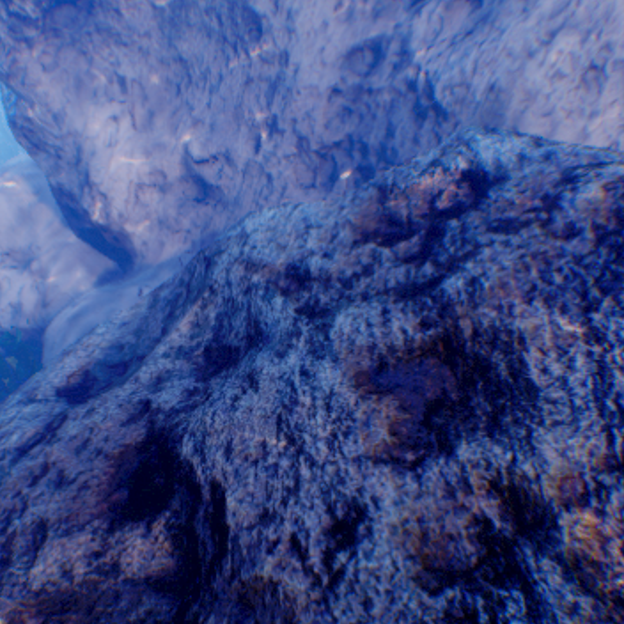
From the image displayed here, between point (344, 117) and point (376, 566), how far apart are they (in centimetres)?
615

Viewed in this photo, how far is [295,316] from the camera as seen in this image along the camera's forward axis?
385 centimetres

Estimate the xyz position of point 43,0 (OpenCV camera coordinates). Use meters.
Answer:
(-3.59, -4.07, 7.69)

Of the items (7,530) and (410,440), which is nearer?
(410,440)

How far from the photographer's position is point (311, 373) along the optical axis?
338 cm

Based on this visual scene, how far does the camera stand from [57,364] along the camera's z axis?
18.0ft

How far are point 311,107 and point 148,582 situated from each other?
6.24 meters

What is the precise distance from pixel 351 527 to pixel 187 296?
306 cm

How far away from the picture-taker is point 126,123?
8187 millimetres

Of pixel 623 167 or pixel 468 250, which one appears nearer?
pixel 468 250

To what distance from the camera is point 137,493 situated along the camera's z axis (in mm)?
3319

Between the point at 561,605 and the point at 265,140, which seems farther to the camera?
the point at 265,140

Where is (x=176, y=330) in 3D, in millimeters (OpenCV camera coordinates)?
(-1110, 162, 4520)

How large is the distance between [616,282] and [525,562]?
60.4 inches

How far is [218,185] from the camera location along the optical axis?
821 centimetres

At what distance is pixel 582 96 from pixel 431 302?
4.19 m

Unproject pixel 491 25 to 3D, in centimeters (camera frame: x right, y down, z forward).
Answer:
(178, -288, 671)

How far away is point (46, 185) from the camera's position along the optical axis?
9.04m

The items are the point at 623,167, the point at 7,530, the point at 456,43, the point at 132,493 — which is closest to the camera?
the point at 132,493

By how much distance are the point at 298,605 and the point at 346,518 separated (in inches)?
18.1

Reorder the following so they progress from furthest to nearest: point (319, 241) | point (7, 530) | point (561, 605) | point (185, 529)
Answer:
1. point (319, 241)
2. point (7, 530)
3. point (185, 529)
4. point (561, 605)

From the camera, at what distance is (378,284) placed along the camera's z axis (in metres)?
3.82

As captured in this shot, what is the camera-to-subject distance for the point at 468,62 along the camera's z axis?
6.71 m
